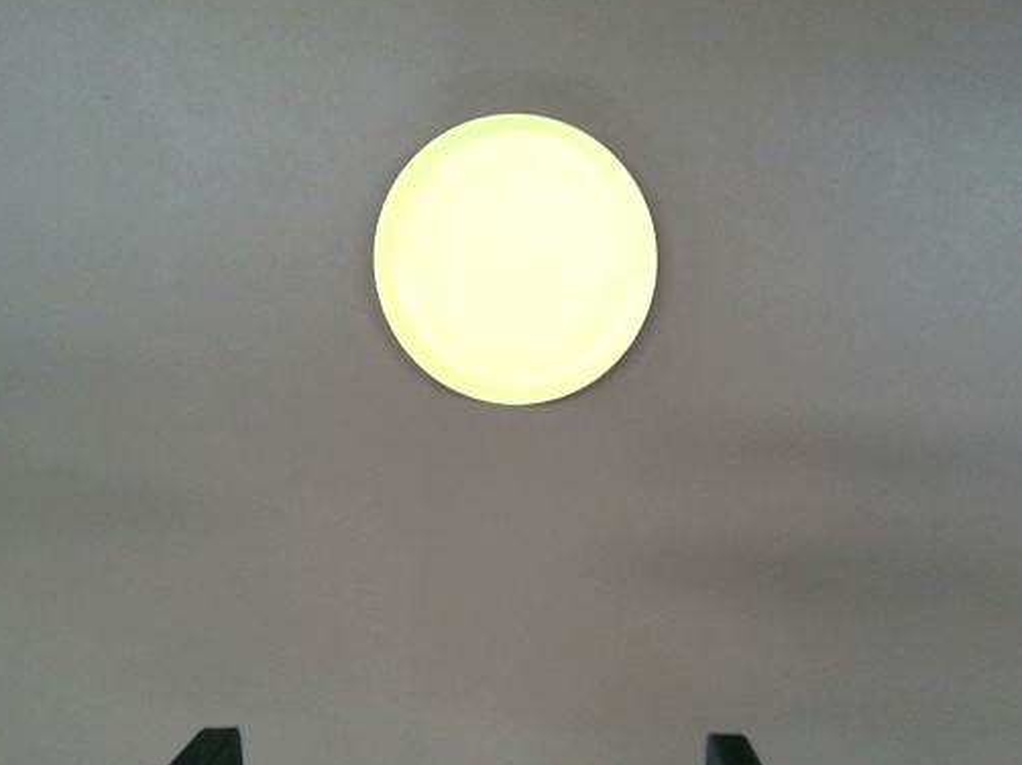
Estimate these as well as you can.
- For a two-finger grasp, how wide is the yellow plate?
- Maybe 18.4 centimeters.
